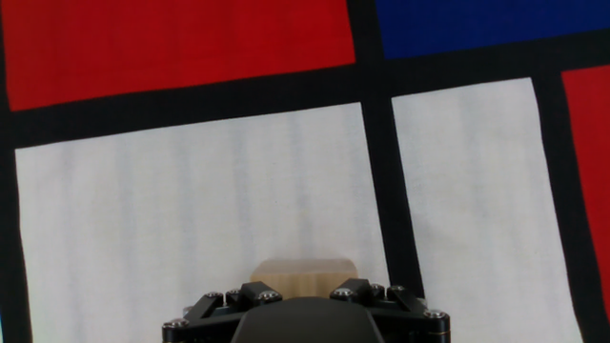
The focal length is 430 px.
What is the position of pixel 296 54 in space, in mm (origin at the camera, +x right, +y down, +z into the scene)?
(-8, -88, 308)

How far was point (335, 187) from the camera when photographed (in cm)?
30.0

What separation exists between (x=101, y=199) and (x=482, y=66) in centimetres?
28.4

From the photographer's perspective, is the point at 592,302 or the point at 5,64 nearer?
the point at 592,302

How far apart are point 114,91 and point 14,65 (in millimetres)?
77

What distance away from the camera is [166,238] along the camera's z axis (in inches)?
11.76

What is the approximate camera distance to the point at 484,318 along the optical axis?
0.952 ft

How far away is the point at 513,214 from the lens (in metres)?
0.30

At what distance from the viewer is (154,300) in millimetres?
295

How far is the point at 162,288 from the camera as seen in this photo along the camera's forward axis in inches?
11.65

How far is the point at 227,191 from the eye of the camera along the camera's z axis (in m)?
0.30

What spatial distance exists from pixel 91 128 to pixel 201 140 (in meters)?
0.08

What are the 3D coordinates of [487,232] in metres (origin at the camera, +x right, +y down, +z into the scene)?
(0.122, 0.038, 0.295)

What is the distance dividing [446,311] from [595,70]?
198mm

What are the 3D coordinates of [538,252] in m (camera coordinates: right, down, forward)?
(0.156, 0.051, 0.294)

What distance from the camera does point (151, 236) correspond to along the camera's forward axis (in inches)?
11.78

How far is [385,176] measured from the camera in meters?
0.30

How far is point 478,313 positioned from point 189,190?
0.21 meters

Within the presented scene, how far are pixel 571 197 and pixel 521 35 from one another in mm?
119
